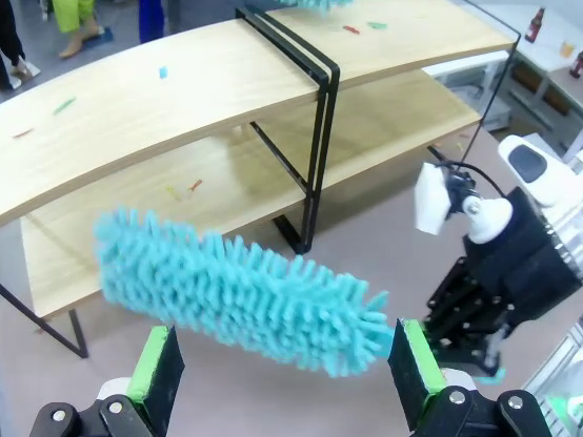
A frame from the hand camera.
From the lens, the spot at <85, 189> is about 20.7 in away.
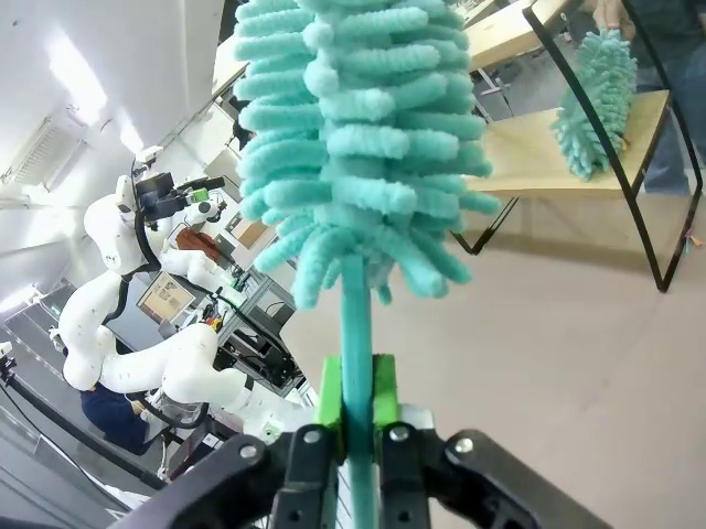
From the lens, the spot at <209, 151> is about 232.9 in away.
